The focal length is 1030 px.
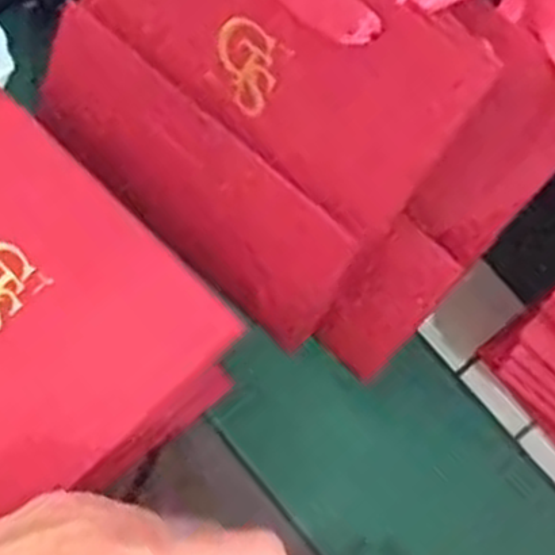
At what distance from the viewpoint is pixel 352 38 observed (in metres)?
0.322

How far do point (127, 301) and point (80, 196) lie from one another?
0.042m

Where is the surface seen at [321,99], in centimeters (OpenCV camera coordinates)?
(1.5, -5.9, 34.1)

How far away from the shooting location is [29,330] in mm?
349

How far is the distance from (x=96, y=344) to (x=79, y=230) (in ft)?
0.135

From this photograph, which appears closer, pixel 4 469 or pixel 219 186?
pixel 4 469

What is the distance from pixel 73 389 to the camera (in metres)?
0.344

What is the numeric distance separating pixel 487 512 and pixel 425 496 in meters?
0.023

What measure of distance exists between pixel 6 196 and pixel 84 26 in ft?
0.226

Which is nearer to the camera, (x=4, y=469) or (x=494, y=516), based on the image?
(x=4, y=469)

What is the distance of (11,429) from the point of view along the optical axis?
33.9 cm

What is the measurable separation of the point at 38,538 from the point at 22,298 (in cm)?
9.9

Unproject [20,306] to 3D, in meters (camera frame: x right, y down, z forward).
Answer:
(-0.088, 0.010, 0.351)

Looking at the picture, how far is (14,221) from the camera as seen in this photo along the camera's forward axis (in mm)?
356

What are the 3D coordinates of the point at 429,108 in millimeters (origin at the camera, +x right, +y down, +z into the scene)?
(48, -54, 327)

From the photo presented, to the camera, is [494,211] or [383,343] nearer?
[494,211]

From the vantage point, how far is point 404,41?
32.0 centimetres

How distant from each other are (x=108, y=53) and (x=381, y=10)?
109 millimetres

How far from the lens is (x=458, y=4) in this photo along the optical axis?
0.318 meters

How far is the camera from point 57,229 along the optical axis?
35.8cm

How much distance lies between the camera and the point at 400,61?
323 mm
